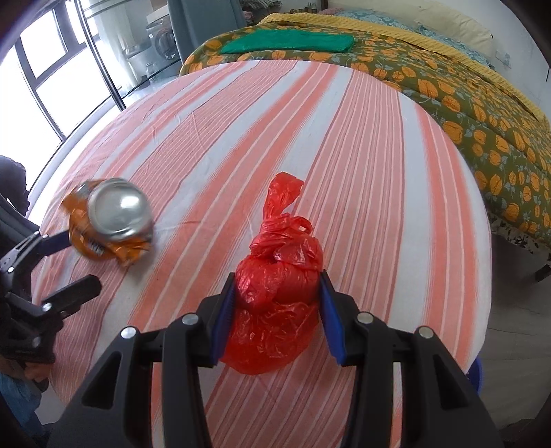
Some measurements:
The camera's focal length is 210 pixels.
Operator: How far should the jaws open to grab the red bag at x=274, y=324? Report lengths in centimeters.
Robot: 4.3 centimeters.
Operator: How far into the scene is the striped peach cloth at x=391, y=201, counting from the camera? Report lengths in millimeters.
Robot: 152 millimeters.
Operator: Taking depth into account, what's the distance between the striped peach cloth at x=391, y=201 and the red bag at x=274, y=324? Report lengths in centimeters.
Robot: 13.0 centimeters.
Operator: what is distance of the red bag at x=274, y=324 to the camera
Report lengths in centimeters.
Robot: 9.1 centimeters.
